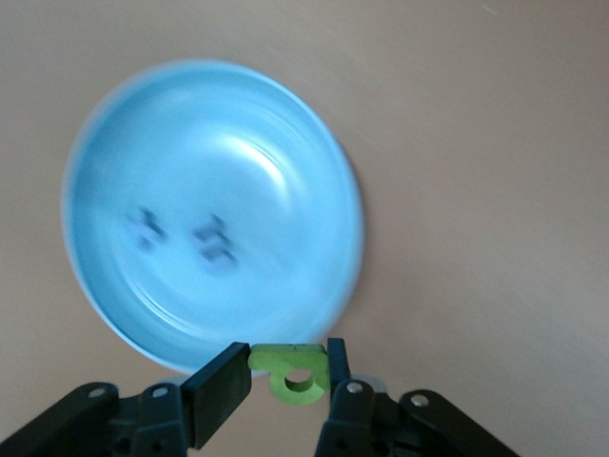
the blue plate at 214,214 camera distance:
252 millimetres
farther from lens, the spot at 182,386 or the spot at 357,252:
The spot at 357,252
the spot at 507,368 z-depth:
235 millimetres
